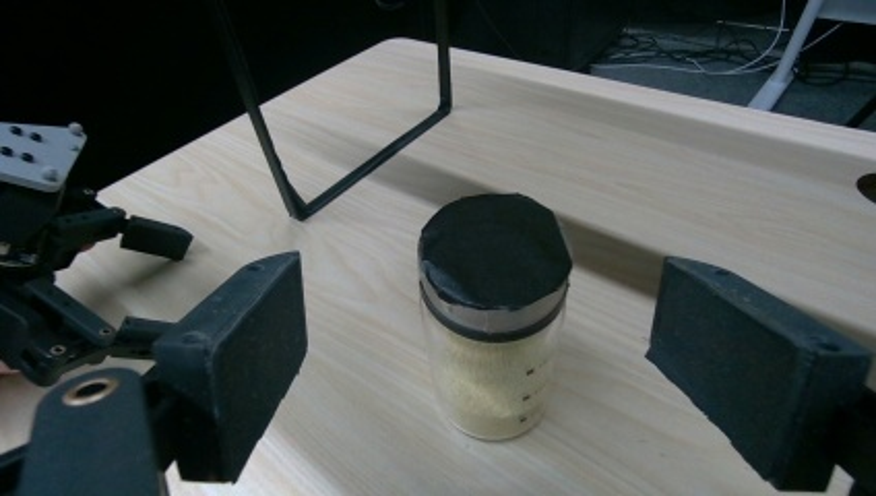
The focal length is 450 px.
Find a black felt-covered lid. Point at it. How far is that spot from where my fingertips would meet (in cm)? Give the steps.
Where the fingertips would meet: pixel (472, 273), depth ≈ 11.2 cm
Black felt-covered lid: pixel (494, 253), depth ≈ 15.4 cm
Forward = object depth - fingertip depth = 15.4 - 11.2 = 4.2 cm
Right of the fingertips ≈ 1.1 cm
Down from the fingertips ≈ -0.5 cm
Distance = √(forward² + right² + down²) = √(4.2² + 1.1² + (-0.5)²) = 4.4 cm
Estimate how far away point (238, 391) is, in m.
0.065
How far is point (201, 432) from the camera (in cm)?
6.0
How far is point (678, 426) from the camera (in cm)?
21.3
